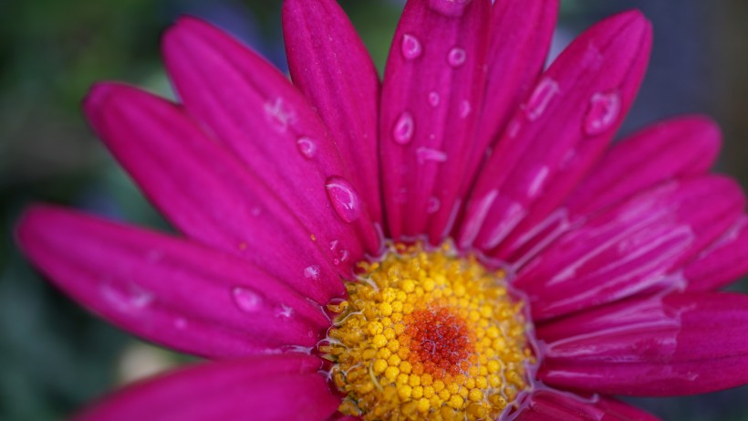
What's the distance between the small water bead at pixel <344, 198> and the point at <175, 178>? Use a full sentence.
The segment joining the small water bead at pixel <344, 198> and the point at <175, 178> has a length of 15 mm.
Tell me how far it is between the curved petal at pixel <168, 286> and the point at <657, 201>. Use a full sentence.
The straight-line distance between the curved petal at pixel <168, 286> and the point at <657, 201> is 41 mm.
Estimate how far from the lens the small water bead at pixel <344, 198> is. Use a full sentence.
In this image, the depth of the small water bead at pixel <344, 198> is roughly 84 mm.
What's the depth of the point at <300, 336> in this frame? Tell me briefly.
The point at <300, 336> sits 83 mm from the camera.
